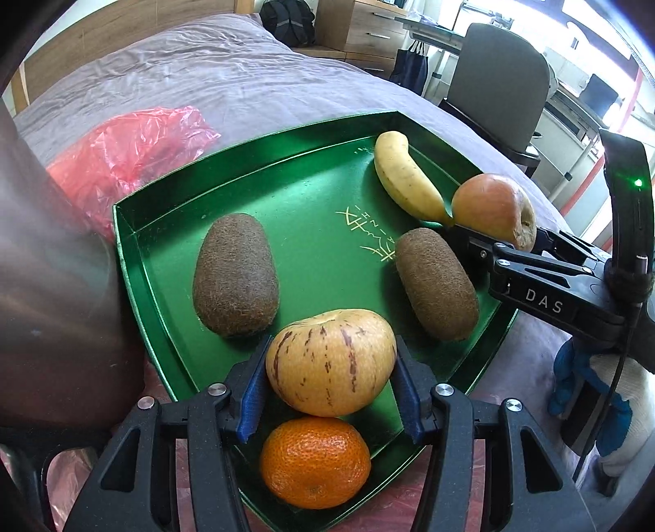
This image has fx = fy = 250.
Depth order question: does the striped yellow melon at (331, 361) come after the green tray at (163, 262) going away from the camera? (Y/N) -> N
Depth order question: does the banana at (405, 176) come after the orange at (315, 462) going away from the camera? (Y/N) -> Y
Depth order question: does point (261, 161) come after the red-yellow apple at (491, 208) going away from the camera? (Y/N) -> Y
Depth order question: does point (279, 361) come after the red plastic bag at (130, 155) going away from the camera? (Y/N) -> N
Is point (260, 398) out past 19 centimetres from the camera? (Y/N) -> N
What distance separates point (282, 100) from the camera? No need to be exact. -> roughly 0.26 metres
